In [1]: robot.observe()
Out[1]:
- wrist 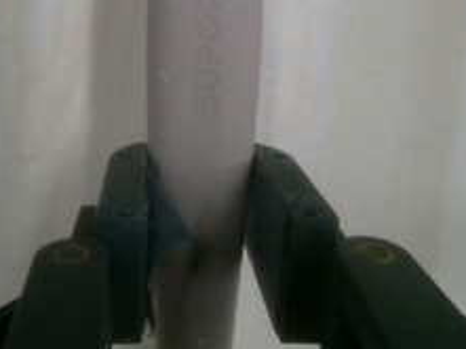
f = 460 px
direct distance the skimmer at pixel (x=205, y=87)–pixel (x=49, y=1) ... 2.6 inches.
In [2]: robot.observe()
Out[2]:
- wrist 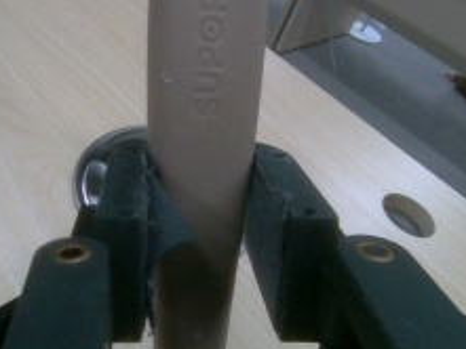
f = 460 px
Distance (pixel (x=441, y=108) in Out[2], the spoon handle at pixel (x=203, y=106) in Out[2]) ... 90.1 inches.
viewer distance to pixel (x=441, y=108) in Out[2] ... 85.4 inches.
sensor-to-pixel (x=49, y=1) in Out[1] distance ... 4.6 inches.
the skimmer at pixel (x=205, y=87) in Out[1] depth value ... 3.3 inches.
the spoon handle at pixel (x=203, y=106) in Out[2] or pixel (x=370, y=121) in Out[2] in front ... The spoon handle at pixel (x=203, y=106) in Out[2].
